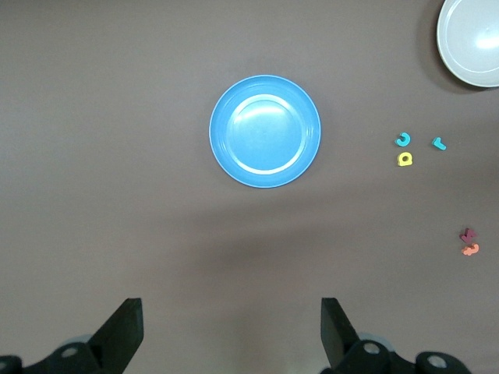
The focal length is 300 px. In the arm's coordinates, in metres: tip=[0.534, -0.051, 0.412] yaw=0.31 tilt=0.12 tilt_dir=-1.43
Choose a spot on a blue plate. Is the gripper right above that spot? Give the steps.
Blue plate: pixel (266, 131)
Where the gripper would land: (250, 179)
Offset right in the picture ~ 0.030 m
Offset up in the picture ~ 0.087 m
Picture right, in the arm's axes = (cos(yaw), sin(yaw)) = (cos(0.31), sin(0.31)) = (0.952, 0.305)
Picture up, in the arm's axes = (-sin(yaw), cos(yaw)) = (-0.305, 0.952)
Move = offset right * picture right + offset up * picture up = 0.030 * (0.952, 0.305) + 0.087 * (-0.305, 0.952) = (0.002, 0.092) m
Goal = tip + move = (0.534, -0.051) + (0.002, 0.092) = (0.536, 0.041) m
Length of the move = sqrt(0.002**2 + 0.092**2) = 0.092 m
Lined up (within 0.02 m)? 0.092 >= 0.02, so no
